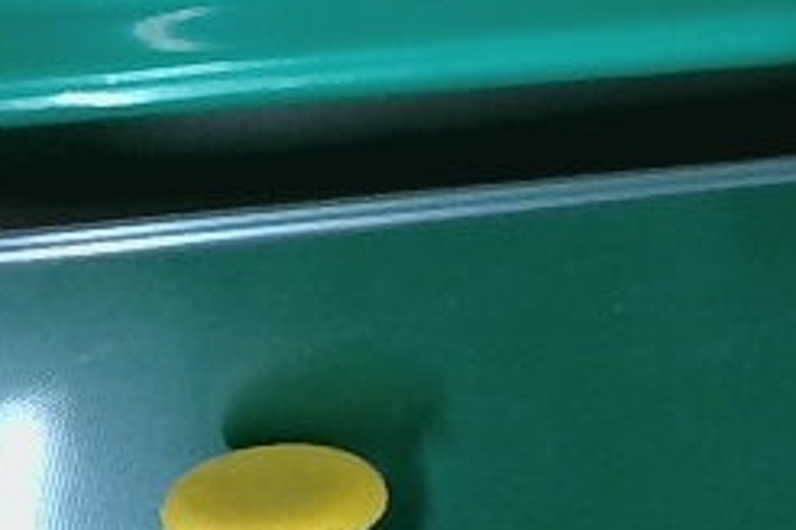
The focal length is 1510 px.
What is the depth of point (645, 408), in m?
0.28
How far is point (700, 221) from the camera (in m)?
0.27
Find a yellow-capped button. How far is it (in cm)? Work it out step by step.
Position in the image: (266, 508)
Endpoints: (163, 505), (386, 505)
Apparent span = 386 - 163 = 223 px
Real span ≈ 3.9 cm
Depth = focal length · real span / apparent span = 1510 · 3.9 / 223 = 26.4 cm
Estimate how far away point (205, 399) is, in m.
0.28
